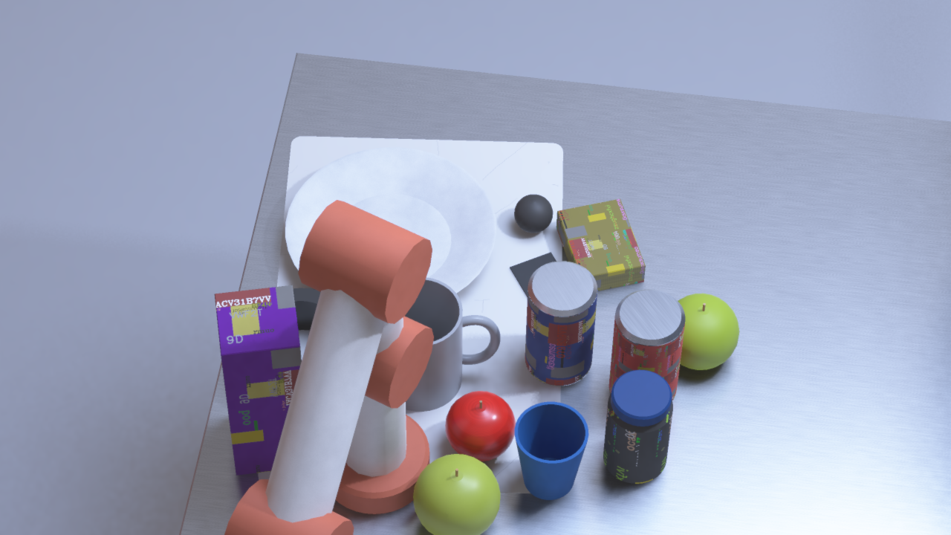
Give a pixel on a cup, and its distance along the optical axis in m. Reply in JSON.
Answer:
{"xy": [550, 448], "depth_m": 2.325}

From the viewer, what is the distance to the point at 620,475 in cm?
231.2

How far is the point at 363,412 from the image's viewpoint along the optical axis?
7.220 ft

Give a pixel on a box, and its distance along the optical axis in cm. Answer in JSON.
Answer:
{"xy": [258, 370], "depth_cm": 219.5}

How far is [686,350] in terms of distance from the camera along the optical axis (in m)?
2.361

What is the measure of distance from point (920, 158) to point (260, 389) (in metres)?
0.785

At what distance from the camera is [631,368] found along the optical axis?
2.312m

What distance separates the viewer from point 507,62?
11.590 feet

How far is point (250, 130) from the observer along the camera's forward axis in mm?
3449

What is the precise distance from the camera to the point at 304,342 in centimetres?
242.0

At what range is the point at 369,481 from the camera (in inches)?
89.75

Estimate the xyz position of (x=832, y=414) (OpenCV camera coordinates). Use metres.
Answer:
(0.346, 0.142, 2.373)

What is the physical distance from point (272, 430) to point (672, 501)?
383 millimetres

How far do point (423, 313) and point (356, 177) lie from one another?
221 mm

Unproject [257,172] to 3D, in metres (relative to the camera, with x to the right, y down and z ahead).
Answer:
(-0.303, -0.133, 3.402)

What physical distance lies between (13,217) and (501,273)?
109.7 cm

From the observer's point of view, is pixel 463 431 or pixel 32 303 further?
pixel 32 303

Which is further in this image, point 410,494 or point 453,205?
point 453,205
